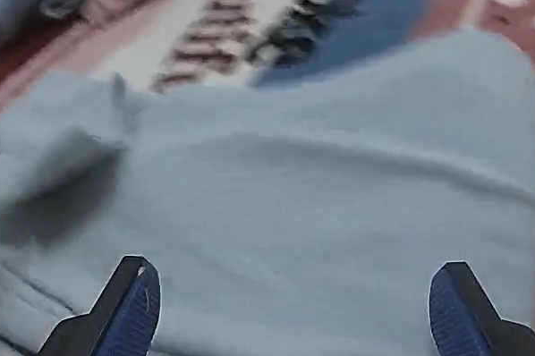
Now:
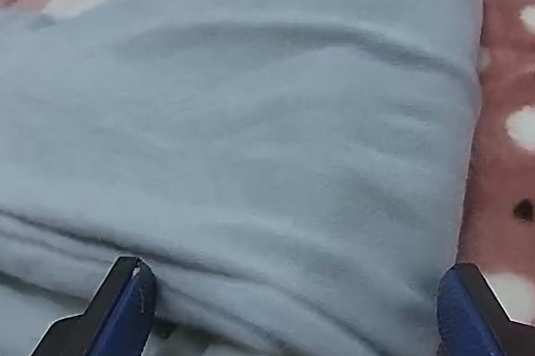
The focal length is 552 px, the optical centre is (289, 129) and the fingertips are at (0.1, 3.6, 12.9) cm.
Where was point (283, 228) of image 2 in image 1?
[384, 351]
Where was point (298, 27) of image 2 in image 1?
[389, 156]
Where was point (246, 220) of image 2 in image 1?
[346, 343]
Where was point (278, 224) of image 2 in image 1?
[379, 347]
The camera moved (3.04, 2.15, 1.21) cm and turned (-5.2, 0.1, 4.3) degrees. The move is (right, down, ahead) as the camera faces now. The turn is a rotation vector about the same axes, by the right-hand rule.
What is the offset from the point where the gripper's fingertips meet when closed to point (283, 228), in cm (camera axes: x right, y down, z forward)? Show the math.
Match in image 1: (384, 351)
Lens distortion: too large to triangulate
Estimated depth ≈ 11.8 cm
Right of the camera = (x - centre x) · depth / focal length = (283 - 289) · 11.8 / 552 = -0.1 cm
Down from the camera = (y - centre y) · depth / focal length = (228 - 129) · 11.8 / 552 = 2.1 cm
Offset = (right, down, depth) - fingertips = (-0.1, 2.1, 11.8) - (0.1, 3.6, 12.9) = (-0.2, -1.5, -1.1) cm
Between the fingers? maybe
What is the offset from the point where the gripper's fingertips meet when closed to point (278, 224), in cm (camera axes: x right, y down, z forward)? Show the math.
Match in image 1: (379, 347)
Lens distortion: too large to triangulate
Estimated depth ≈ 11.9 cm
Right of the camera = (x - centre x) · depth / focal length = (278 - 289) · 11.9 / 552 = -0.2 cm
Down from the camera = (y - centre y) · depth / focal length = (224 - 129) · 11.9 / 552 = 2.0 cm
Offset = (right, down, depth) - fingertips = (-0.2, 2.0, 11.9) - (0.1, 3.6, 12.9) = (-0.3, -1.6, -1.0) cm
Between the fingers? maybe
